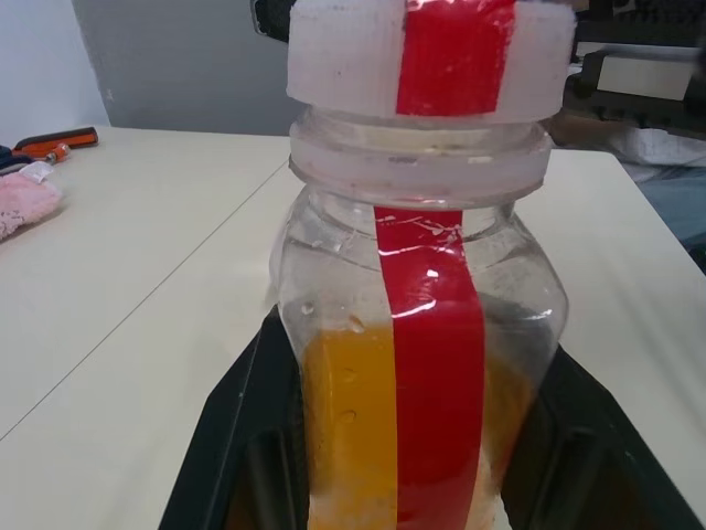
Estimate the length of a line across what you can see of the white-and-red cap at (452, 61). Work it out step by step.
Physical size: about 3.9 cm
Opposite edges: (289, 61), (567, 61)
Apparent size = 567 - 289 = 278 px
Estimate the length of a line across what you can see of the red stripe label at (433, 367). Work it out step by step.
Physical size: about 1.2 cm
Opposite edges: (396, 370), (483, 364)
Apparent size = sqrt((483 - 396)^2 + (370 - 364)^2) = 87 px
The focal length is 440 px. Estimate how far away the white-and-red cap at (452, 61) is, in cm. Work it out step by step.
Distance from the camera = focal length * physical size / apparent size = 440 * 3.9 / 278 = 6.2 cm
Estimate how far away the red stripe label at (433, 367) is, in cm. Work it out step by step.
Distance from the camera = focal length * physical size / apparent size = 440 * 1.2 / 87 = 6.1 cm
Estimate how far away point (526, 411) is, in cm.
6.5
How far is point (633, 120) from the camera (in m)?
0.098
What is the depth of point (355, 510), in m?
0.067
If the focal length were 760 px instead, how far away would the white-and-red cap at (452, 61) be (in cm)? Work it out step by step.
Distance from the camera = focal length * physical size / apparent size = 760 * 3.9 / 278 = 10.7 cm
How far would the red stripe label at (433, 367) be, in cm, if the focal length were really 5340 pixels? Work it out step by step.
Distance from the camera = focal length * physical size / apparent size = 5340 * 1.2 / 87 = 73.7 cm
